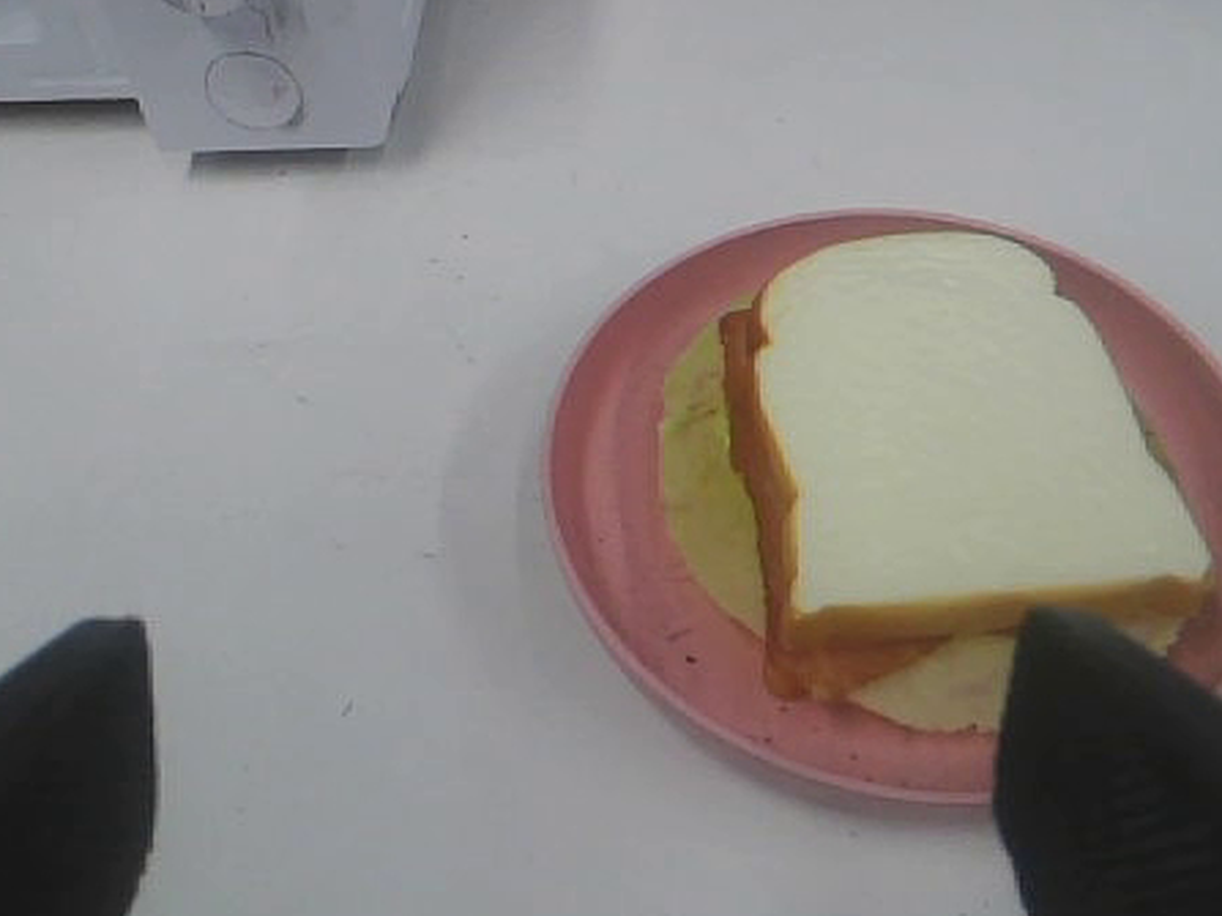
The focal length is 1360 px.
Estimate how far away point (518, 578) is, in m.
0.417
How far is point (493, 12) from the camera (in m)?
0.611
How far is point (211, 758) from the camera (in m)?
0.387
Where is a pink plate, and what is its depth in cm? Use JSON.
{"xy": [665, 630], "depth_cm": 39.7}
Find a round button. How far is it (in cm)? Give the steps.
Pixel: (252, 88)
Endpoints: (206, 91), (299, 91)
Size in pixels = 299 - 206 = 93 px
True size: about 3.5 cm
Depth = focal length * true size / size in pixels = 1360 * 3.5 / 93 = 51.2 cm
